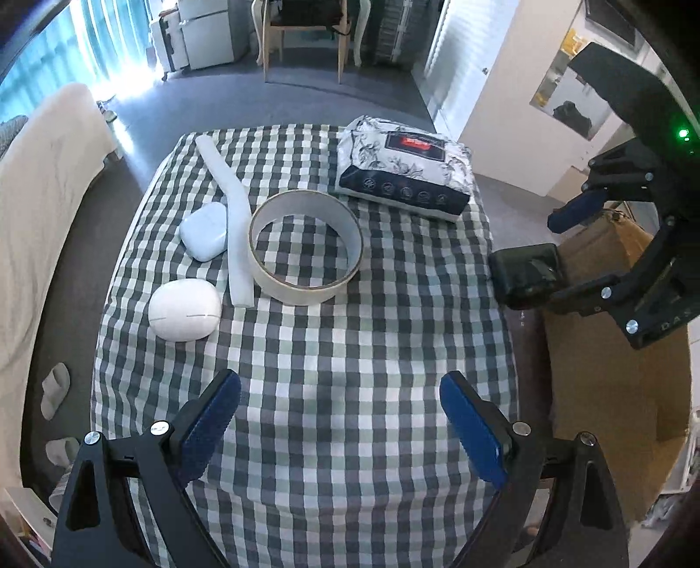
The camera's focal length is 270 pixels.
Is the long white foam strip at x=232, y=223 more than 40 cm from where the picture was taken? Return JSON.
=> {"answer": false}
Depth-wise, which is further back, the floral tissue pack at x=404, y=173 or pixel x=343, y=98? Return JSON.
=> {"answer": "pixel x=343, y=98"}
the pale blue case at x=204, y=232 vs pixel x=376, y=496, which is further away
Return JSON.
=> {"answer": "pale blue case at x=204, y=232"}
Which has the larger distance to the camera, pixel x=453, y=170 or the white oval case at x=185, y=309? Return JSON.
=> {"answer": "pixel x=453, y=170"}
Distance of pixel x=247, y=479 from camera < 7 cm? Return JSON.
=> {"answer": false}
Find the distance between the white oval case at x=185, y=309 and the floral tissue pack at x=404, y=173. Answer in centimetres. Return JSON.
=> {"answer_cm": 19.4}
